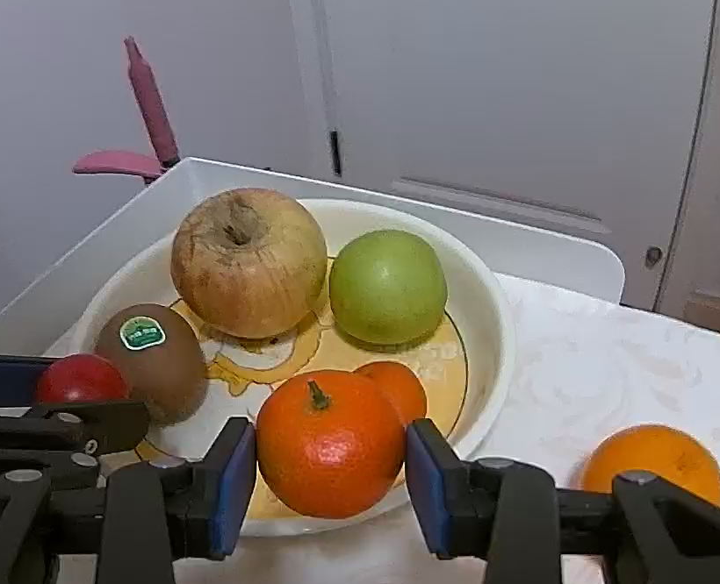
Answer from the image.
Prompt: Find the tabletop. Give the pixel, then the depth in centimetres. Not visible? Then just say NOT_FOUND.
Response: column 712, row 372, 28 centimetres

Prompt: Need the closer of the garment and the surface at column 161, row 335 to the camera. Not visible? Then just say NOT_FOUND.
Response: NOT_FOUND

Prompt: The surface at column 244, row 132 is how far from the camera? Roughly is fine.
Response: 123 centimetres

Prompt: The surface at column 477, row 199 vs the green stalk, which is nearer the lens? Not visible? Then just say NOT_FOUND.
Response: the green stalk

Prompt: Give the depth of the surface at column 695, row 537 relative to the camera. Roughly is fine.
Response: 8 centimetres

